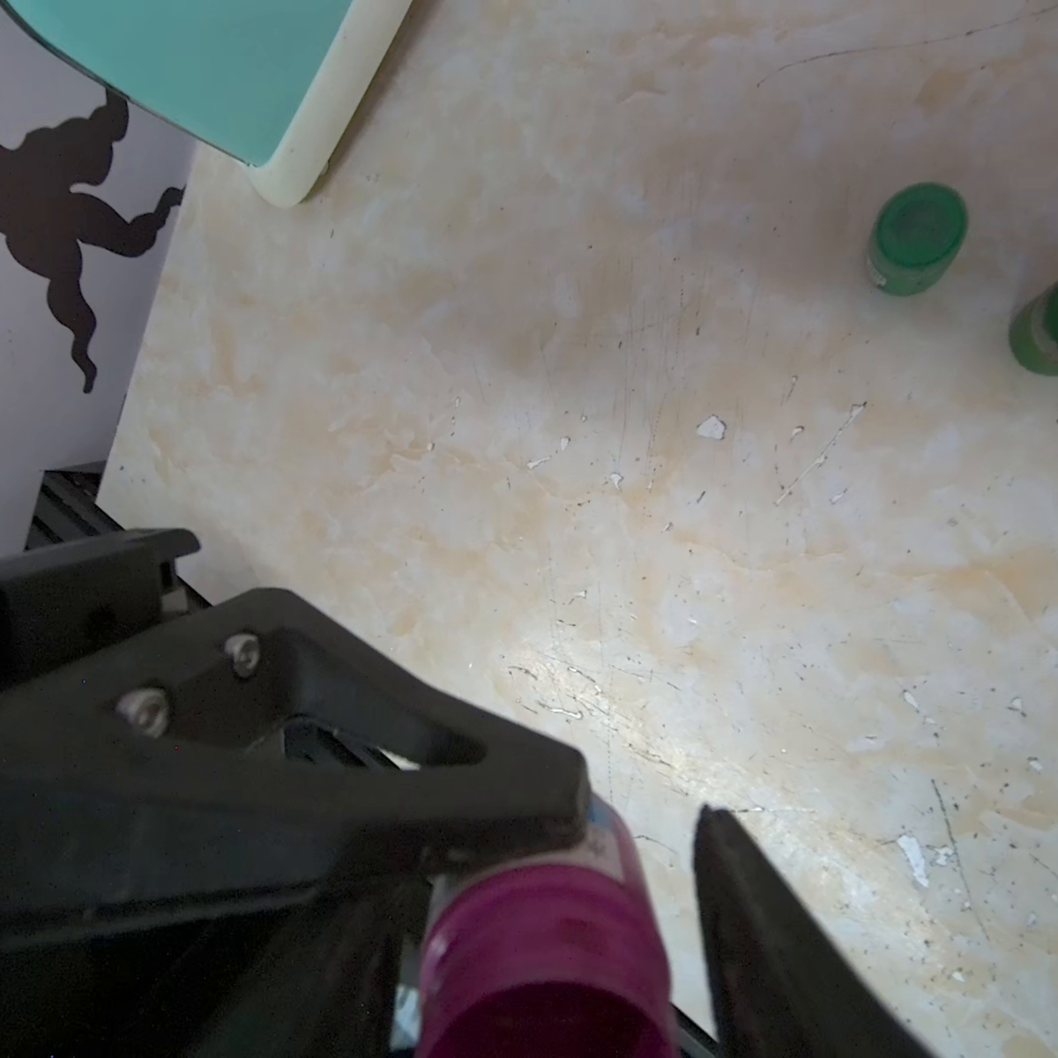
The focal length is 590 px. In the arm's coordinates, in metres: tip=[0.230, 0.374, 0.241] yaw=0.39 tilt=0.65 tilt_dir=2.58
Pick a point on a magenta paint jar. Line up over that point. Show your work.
Magenta paint jar: pixel (563, 931)
Going straight down, the gripper lands at: (549, 848)
Error right in the picture: about 0.009 m
Error up in the picture: about -0.001 m
Picture right, in the arm's axes = (cos(yaw), sin(yaw)) = (cos(0.39), sin(0.39)) = (0.925, 0.380)
Picture up, in the arm's axes = (-sin(yaw), cos(yaw)) = (-0.380, 0.925)
Move = error right * picture right + error up * picture up = 0.009 * (0.925, 0.380) + (-0.001) * (-0.380, 0.925) = (0.009, 0.002) m
Goal = tip + move = (0.230, 0.374) + (0.009, 0.002) = (0.239, 0.376) m
Distance to move = sqrt(0.009^2 + 0.002^2) = 0.009 m
Lined up before moving (within 0.02 m)? 0.009 < 0.02, so yes
